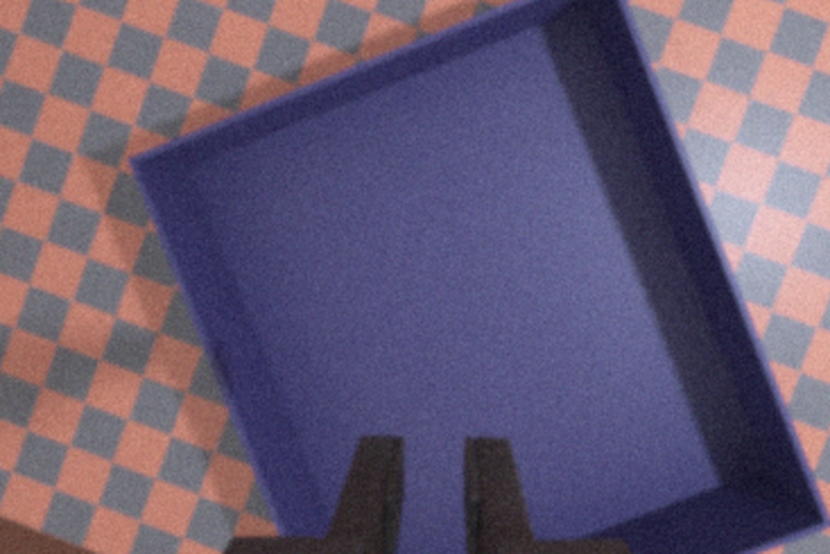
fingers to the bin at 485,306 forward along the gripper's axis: 0.169 m
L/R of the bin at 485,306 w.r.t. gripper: right
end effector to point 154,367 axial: 0.177 m
